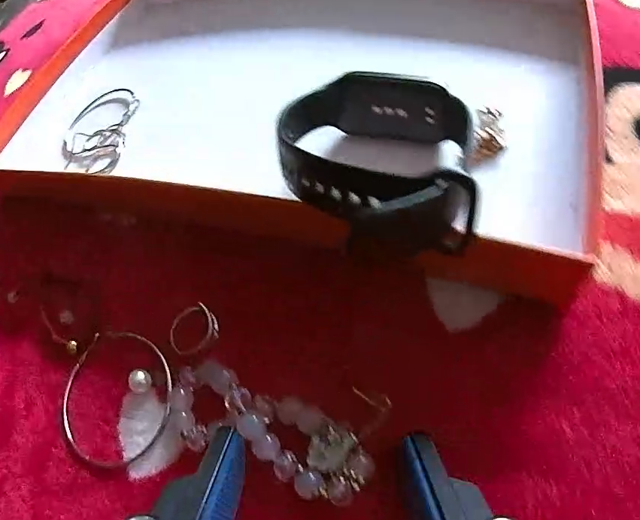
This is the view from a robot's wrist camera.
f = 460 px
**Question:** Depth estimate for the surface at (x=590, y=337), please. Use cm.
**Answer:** about 12.2cm

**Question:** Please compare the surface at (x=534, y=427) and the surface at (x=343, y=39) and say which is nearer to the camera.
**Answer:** the surface at (x=534, y=427)

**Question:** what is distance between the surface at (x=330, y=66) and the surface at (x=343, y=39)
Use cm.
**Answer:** about 2.4cm

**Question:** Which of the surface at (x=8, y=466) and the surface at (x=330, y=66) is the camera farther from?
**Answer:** the surface at (x=330, y=66)

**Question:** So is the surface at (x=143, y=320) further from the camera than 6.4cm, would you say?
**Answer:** yes

